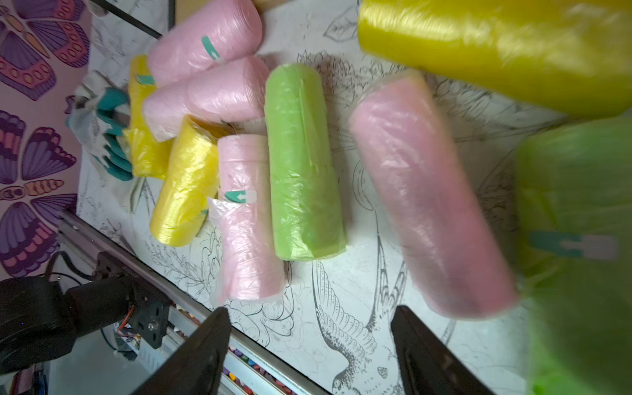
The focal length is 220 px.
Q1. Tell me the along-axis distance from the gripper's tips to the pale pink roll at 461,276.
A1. 26mm

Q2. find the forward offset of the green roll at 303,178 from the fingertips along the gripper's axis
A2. 86mm

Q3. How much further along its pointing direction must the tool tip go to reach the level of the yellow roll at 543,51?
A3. 59mm

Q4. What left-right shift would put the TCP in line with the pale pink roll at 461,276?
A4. right 80mm

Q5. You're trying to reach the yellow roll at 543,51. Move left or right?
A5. right

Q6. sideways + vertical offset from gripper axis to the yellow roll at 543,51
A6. right 108mm; up 97mm

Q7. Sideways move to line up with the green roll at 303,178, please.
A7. left 6mm

